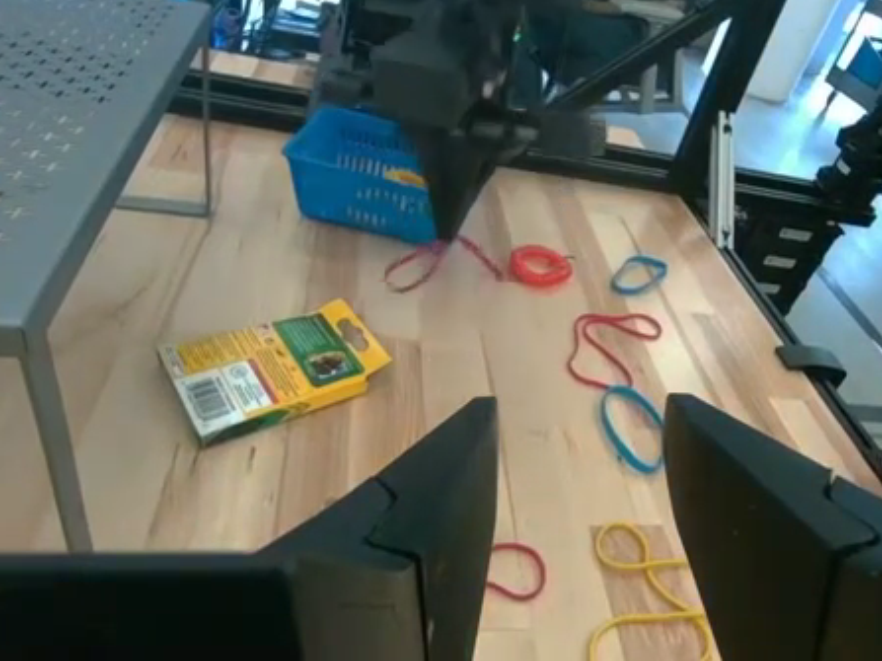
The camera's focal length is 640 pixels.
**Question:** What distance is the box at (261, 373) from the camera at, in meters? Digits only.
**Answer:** 0.37

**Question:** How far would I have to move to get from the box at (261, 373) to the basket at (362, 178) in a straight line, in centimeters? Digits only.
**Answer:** 19

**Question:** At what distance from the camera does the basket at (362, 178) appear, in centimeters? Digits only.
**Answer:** 49

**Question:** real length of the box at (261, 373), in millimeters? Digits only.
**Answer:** 114

